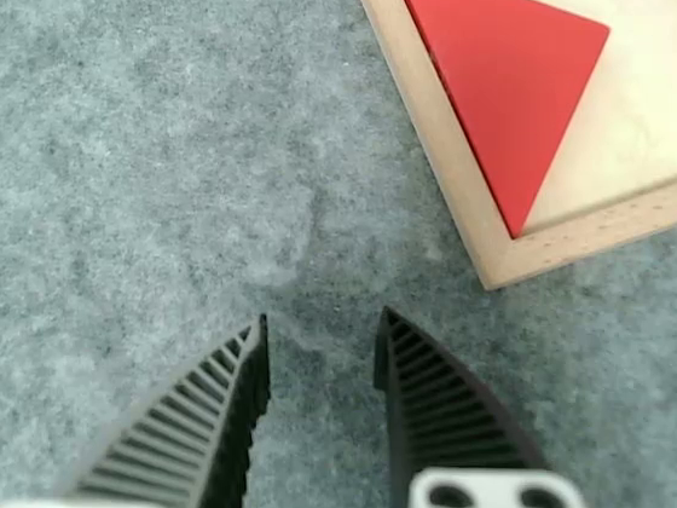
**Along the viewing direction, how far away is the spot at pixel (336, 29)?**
The camera is 14.9 centimeters from the spot at pixel (336, 29).

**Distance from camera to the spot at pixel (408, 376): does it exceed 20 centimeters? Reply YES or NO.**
NO

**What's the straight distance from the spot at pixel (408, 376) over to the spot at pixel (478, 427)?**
About 1.8 centimeters, straight-line.

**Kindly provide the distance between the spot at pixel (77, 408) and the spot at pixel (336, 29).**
About 12.0 centimeters, straight-line.

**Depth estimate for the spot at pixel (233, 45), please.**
Approximately 15.2 centimeters.

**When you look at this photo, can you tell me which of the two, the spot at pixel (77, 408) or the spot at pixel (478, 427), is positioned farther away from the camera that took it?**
That would be the spot at pixel (77, 408).

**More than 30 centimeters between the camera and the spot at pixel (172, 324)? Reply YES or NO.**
NO

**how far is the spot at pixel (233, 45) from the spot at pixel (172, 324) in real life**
Around 7.9 centimeters.

